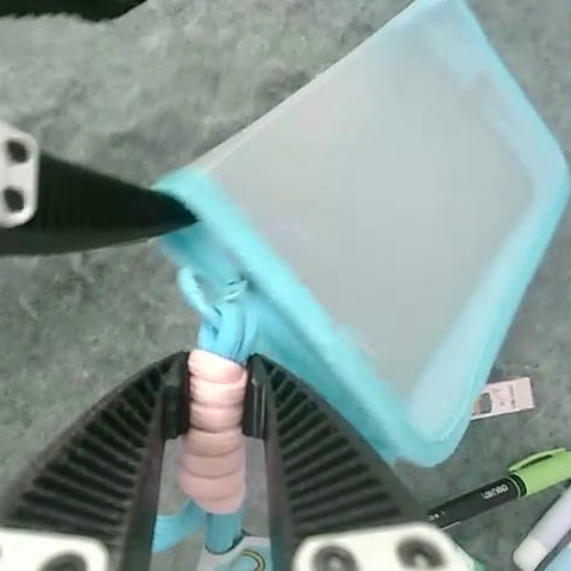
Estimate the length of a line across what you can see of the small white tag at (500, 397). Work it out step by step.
Physical size ≈ 1.5 cm
Edge pixels: (497, 382), (504, 414)
Size in pixels = √((504 − 497)² + (414 − 382)²) = 33 px
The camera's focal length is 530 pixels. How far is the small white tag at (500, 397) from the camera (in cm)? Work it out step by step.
Distance = focal length × physical size / size in pixels = 530 × 1.5 / 33 = 24.1 cm
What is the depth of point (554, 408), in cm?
28.4
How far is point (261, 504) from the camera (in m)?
0.252
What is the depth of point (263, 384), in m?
0.121
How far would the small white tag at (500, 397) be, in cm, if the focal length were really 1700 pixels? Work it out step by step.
Distance = focal length × physical size / size in pixels = 1700 × 1.5 / 33 = 77.3 cm
